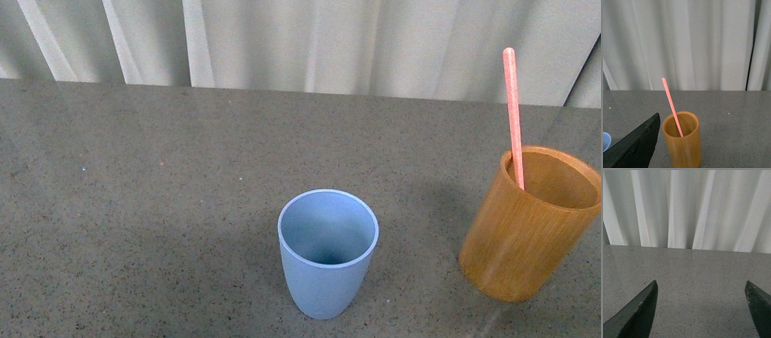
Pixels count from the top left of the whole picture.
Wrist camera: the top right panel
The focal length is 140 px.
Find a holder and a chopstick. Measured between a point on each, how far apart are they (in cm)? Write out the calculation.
Holder: at (683, 143), depth ~ 26.1 cm
Chopstick: at (672, 106), depth ~ 30.8 cm
Difference in the image plane ~ 6.9 cm
Depth difference = 30.8 - 26.1 = 4.7 cm
Straight-line distance = sqrt(difference in the image plane**2 + depth difference**2) = sqrt(6.9**2 + 4.7**2) = 8.3 cm
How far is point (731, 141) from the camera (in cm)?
40.1
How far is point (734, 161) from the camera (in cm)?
35.0
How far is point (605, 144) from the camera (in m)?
0.309
